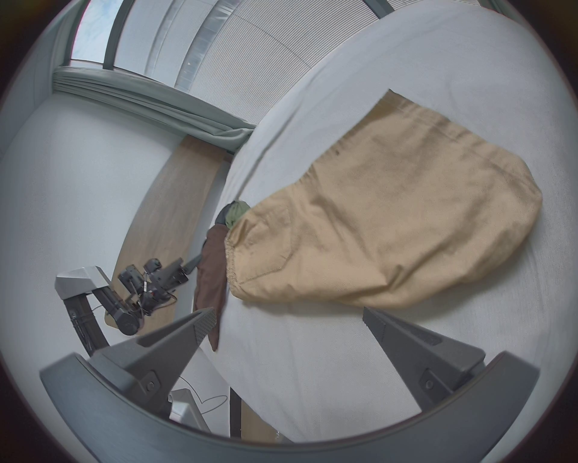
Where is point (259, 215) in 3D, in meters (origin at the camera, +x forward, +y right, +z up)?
(0.328, -0.062, 0.036)

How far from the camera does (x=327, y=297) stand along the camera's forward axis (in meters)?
0.15

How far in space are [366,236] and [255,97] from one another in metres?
1.28

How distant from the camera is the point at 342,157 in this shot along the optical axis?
22.0cm

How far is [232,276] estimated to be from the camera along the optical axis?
32.5 cm

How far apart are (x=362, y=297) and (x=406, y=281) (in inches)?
1.67

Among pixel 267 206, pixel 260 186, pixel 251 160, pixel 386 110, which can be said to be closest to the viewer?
pixel 386 110

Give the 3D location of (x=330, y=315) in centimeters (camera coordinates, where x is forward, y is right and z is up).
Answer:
(17.1, 5.1, -10.0)

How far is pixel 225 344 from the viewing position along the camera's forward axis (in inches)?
13.71

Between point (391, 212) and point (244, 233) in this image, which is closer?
point (391, 212)

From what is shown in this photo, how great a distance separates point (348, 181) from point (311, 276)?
0.438 ft

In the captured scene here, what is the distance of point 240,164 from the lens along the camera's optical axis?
0.91 meters

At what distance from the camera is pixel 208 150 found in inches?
45.18

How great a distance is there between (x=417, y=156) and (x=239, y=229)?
0.35m

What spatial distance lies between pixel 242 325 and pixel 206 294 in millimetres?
211

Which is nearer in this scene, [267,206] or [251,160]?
[267,206]

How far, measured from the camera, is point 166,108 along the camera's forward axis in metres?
0.78

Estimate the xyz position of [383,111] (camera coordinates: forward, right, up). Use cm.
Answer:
(17.2, 14.1, 17.7)

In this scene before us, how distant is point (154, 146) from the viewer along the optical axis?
87.7cm

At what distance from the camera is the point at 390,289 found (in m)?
0.11

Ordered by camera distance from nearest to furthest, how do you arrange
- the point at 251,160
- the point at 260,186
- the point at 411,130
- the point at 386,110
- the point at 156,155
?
the point at 411,130 → the point at 386,110 → the point at 260,186 → the point at 251,160 → the point at 156,155

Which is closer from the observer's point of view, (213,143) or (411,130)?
(411,130)

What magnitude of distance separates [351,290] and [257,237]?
0.737ft
